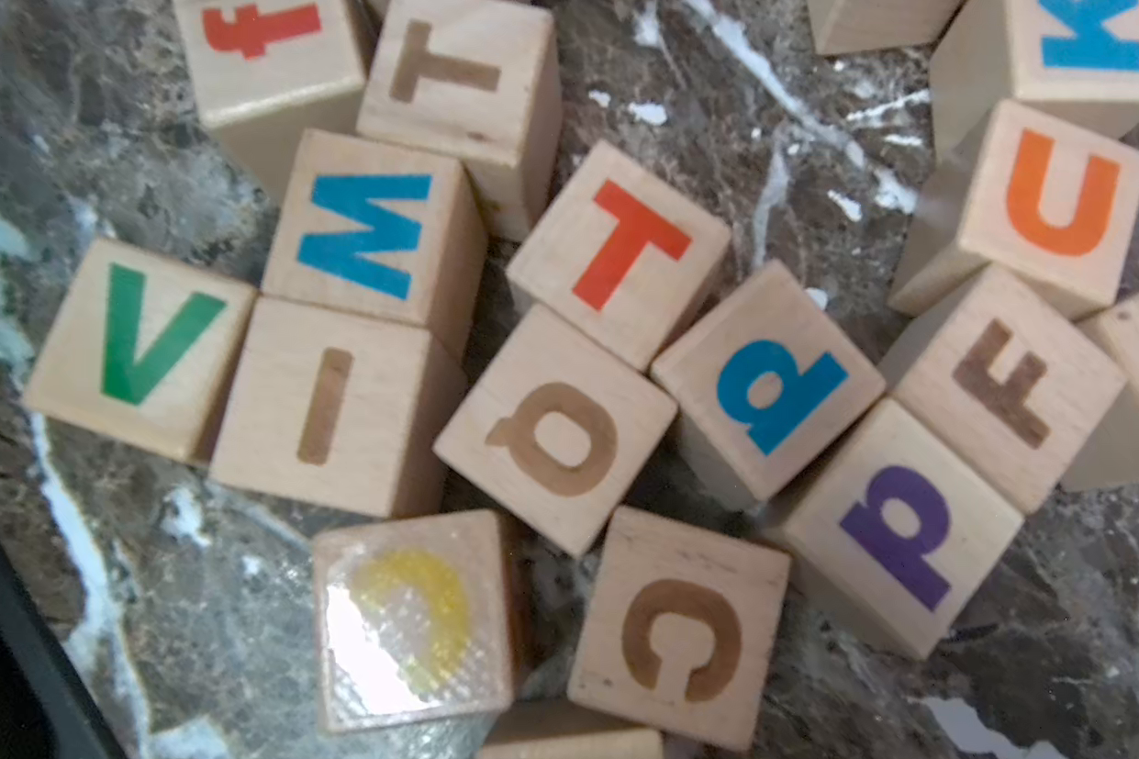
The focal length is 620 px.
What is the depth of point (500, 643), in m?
0.097
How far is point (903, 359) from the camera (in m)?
0.116
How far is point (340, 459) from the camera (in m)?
0.100
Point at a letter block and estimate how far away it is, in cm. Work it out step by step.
Position in the image: (130, 373)
Edges: (54, 319), (231, 378)
Size in pixels = sqrt((231 - 54)^2 + (378 - 319)^2) = 187 px
Physical size ≈ 3.1 cm
Depth = focal length * physical size / size in pixels = 620 * 3.1 / 187 = 10.3 cm
